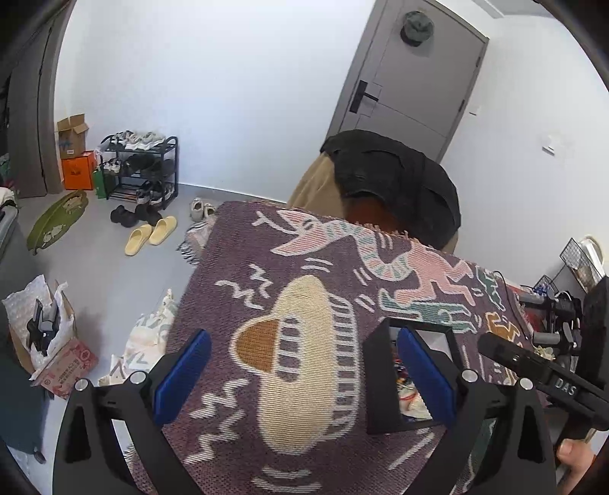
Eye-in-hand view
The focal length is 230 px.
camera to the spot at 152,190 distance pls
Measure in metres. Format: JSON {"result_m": 1.36}
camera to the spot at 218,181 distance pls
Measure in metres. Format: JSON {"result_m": 1.61}
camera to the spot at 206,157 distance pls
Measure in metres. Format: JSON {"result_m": 1.48}
